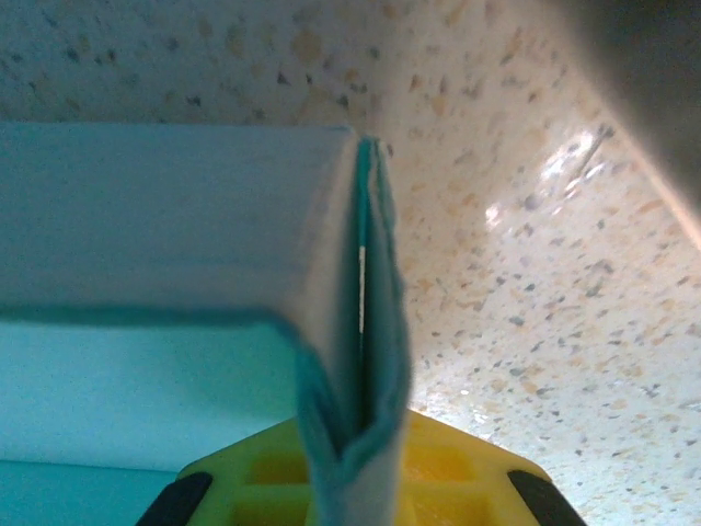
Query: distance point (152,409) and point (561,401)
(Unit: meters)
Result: Just about 0.101 meters.
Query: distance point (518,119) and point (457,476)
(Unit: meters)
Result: Just about 0.057 meters.
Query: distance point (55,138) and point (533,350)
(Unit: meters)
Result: Just about 0.097 meters.
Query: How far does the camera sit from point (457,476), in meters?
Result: That's 0.071 meters.
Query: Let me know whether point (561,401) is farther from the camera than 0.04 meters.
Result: yes
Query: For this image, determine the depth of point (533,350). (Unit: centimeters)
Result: Roughly 9.1 centimeters.
